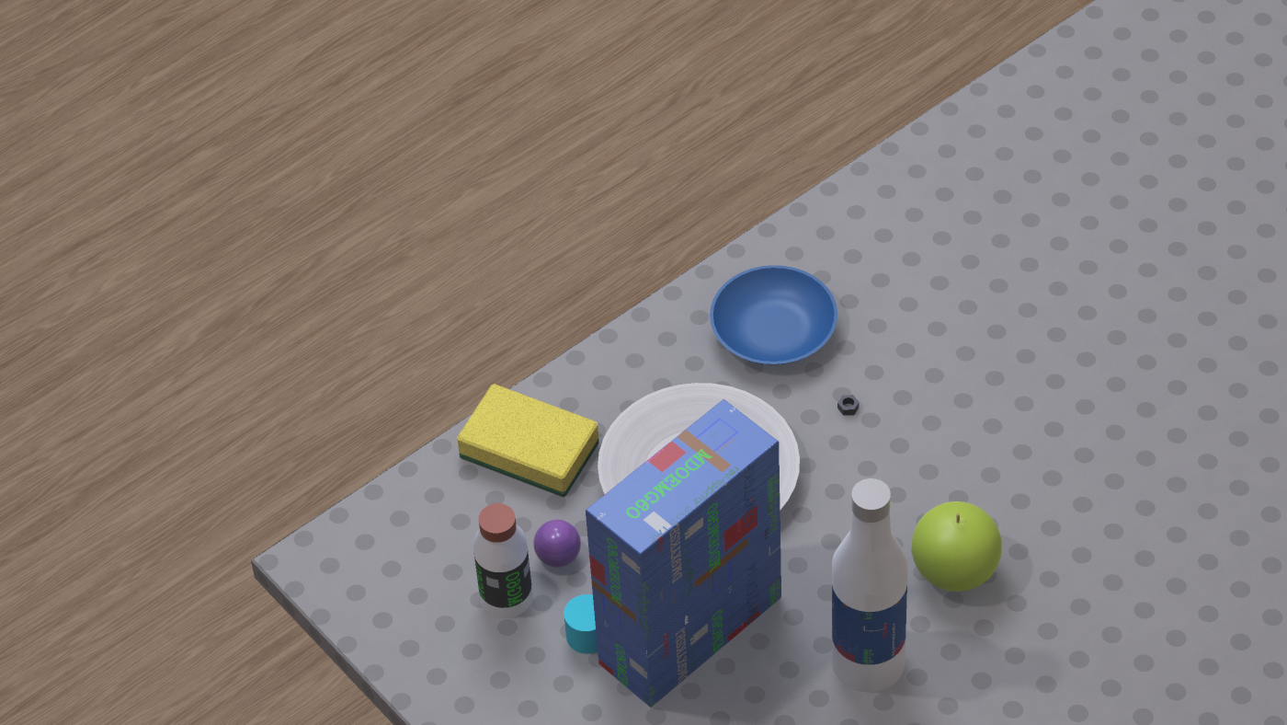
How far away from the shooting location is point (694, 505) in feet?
9.211

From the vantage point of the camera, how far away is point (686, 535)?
9.251ft

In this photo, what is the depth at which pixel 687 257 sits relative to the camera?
13.723 feet

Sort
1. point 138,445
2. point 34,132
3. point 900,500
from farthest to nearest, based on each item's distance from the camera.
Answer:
1. point 34,132
2. point 138,445
3. point 900,500

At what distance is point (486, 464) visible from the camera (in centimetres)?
310.4

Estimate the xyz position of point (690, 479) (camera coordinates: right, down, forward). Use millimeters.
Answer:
(37, 91, 2823)

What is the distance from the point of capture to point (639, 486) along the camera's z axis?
282.1 centimetres

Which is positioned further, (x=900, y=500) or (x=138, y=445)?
(x=138, y=445)

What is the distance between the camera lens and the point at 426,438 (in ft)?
13.231

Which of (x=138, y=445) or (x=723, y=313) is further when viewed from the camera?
(x=138, y=445)

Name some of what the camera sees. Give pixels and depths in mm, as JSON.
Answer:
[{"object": "bowl", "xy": [773, 315], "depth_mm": 3196}, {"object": "nut", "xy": [848, 400], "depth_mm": 3133}]

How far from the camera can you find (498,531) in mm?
2929

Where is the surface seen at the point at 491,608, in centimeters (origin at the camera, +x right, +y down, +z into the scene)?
(-12.6, 20.4, 300.5)

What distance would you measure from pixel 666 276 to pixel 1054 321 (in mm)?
1039

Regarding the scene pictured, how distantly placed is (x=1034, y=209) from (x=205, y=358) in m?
1.211

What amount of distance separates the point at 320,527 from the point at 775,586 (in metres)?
0.396

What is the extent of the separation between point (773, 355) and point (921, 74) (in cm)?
124.7

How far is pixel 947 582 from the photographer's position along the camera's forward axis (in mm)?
2974
